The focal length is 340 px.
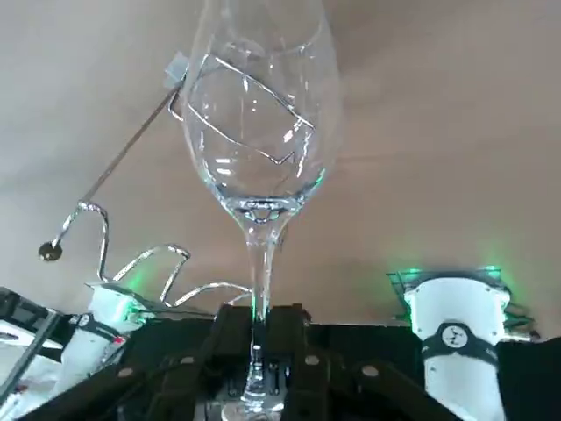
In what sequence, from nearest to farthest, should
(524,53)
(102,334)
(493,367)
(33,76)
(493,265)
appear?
1. (524,53)
2. (33,76)
3. (493,367)
4. (493,265)
5. (102,334)

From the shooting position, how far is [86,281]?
1.14m

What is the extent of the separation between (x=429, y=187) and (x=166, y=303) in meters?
0.94

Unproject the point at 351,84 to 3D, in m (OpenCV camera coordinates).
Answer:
(0.079, -0.148, 0.386)

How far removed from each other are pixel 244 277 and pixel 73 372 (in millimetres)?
642

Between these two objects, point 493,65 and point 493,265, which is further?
point 493,265

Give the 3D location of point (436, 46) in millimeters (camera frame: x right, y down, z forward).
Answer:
(153, -168, 335)

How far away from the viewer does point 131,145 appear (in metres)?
0.54

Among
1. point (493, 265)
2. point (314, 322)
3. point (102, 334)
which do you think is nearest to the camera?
point (493, 265)

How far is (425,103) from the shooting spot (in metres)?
0.38

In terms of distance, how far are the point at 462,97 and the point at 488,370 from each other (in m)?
0.44

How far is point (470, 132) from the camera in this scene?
0.40 metres

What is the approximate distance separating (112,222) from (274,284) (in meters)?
0.41

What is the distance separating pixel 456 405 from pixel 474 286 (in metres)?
0.20

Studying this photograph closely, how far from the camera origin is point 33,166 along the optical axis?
0.66 m

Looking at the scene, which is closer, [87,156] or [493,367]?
[493,367]

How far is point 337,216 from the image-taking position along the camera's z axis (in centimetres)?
57.4

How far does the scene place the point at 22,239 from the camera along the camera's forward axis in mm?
969

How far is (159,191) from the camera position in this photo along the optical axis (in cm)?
63.2

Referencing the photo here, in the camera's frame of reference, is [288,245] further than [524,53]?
Yes

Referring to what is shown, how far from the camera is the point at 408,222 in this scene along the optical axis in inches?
21.63

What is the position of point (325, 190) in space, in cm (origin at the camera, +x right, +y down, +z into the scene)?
(6.7, -3.7, 53.4)

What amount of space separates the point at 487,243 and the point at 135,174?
61.4 cm
